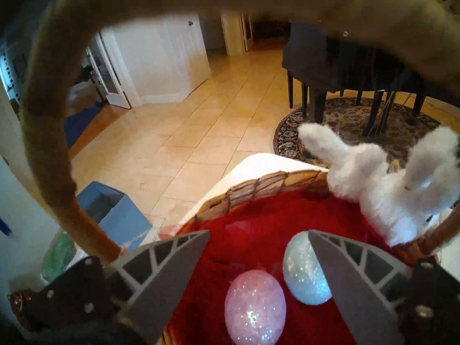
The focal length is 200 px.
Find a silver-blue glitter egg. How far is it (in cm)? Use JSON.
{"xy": [304, 270], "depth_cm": 13.0}
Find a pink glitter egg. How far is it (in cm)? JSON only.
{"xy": [255, 310], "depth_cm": 11.1}
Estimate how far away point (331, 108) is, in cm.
209.8
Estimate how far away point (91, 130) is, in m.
2.539
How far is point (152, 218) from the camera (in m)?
1.352
